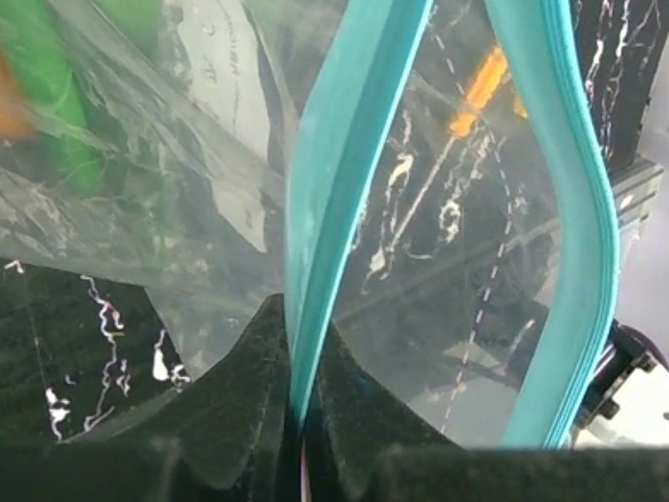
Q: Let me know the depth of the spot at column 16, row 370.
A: 37.5 centimeters.
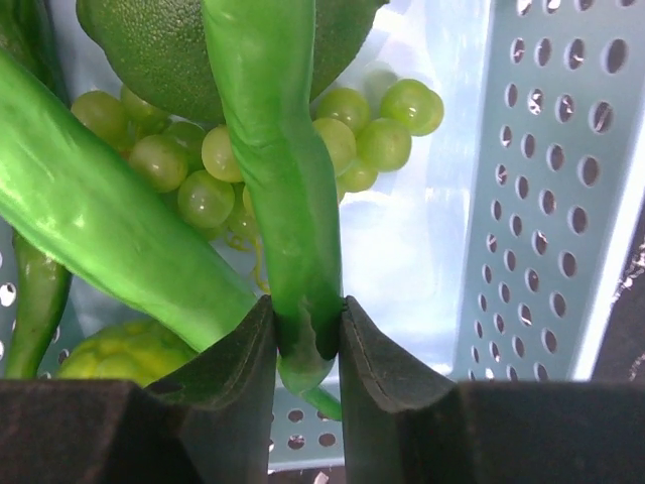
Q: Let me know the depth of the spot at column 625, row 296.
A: 23.0 centimeters.
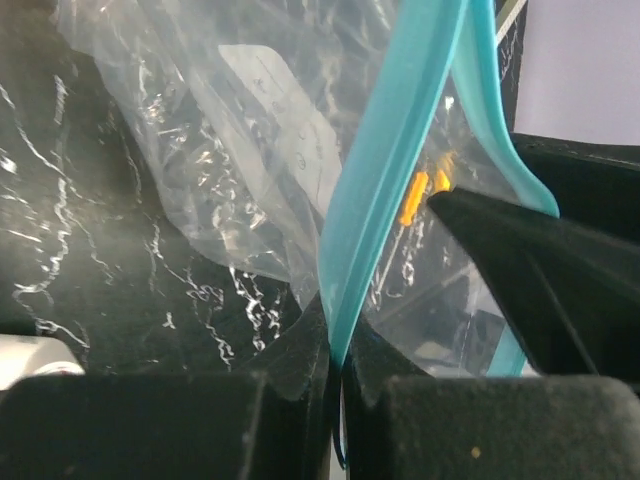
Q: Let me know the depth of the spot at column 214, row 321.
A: 40.0 centimeters.
